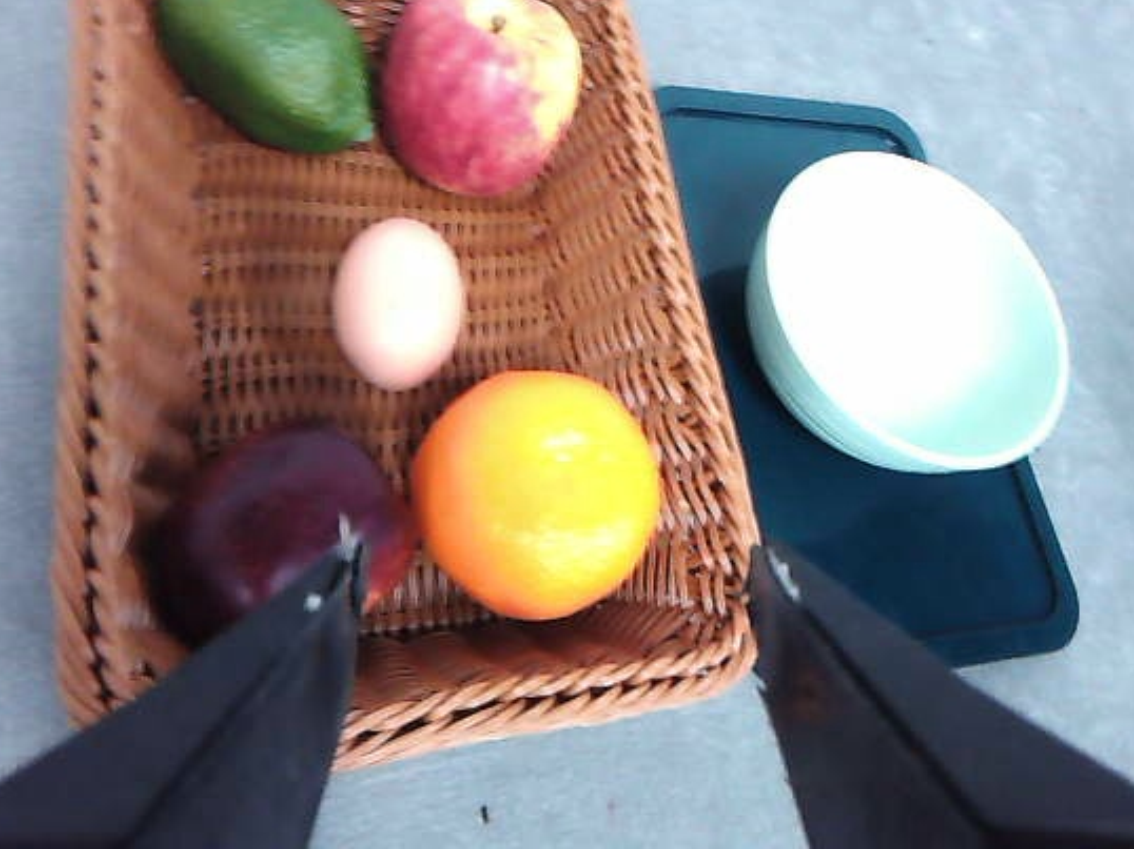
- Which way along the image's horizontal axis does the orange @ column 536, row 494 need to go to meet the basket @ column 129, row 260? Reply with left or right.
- left
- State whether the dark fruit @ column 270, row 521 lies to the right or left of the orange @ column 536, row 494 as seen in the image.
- left
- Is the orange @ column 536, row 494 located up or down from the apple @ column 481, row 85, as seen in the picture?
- down
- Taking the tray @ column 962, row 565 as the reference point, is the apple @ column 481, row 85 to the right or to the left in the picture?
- left
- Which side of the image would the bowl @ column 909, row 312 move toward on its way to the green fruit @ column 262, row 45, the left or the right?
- left
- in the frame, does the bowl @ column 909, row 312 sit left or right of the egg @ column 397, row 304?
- right
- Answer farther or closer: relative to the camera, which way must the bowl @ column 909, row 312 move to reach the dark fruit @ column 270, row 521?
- closer
